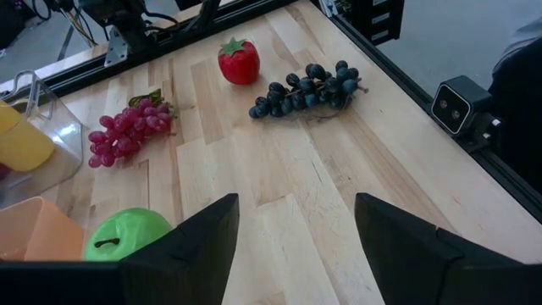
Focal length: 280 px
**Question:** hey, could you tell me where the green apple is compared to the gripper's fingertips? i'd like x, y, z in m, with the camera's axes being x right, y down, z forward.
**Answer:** -0.143, 0.055, 0.139

